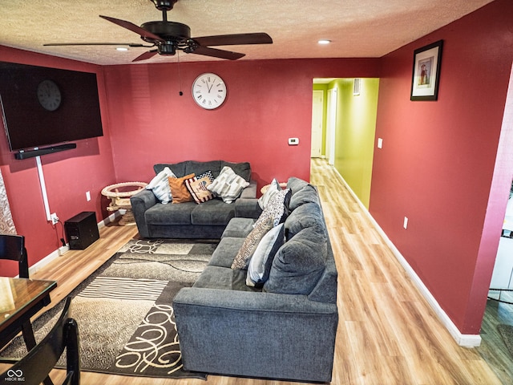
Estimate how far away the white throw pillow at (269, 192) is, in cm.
332.9
